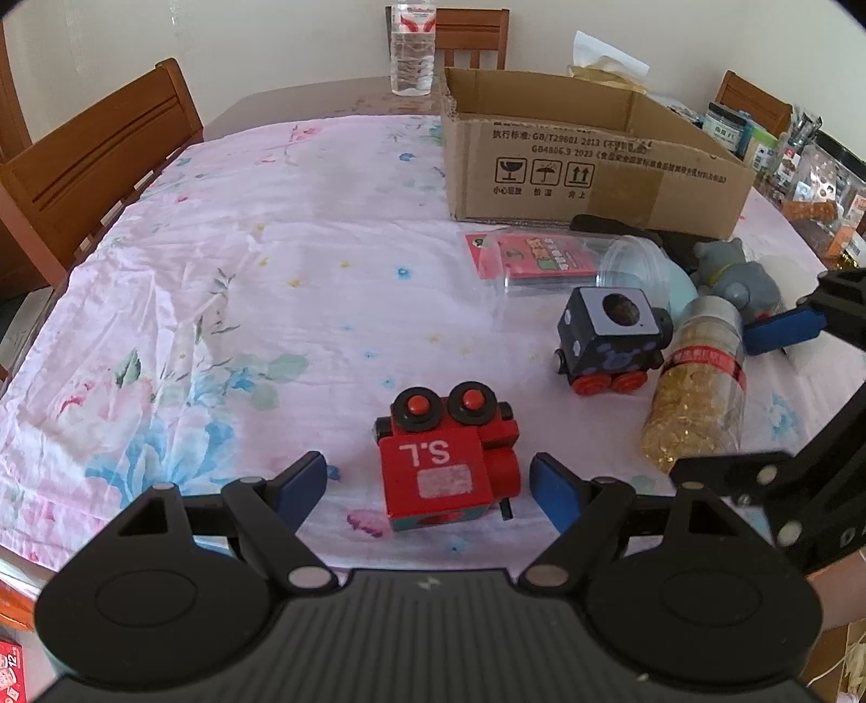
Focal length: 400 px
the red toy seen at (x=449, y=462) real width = 1.8 inches
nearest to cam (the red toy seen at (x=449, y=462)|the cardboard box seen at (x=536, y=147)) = the red toy
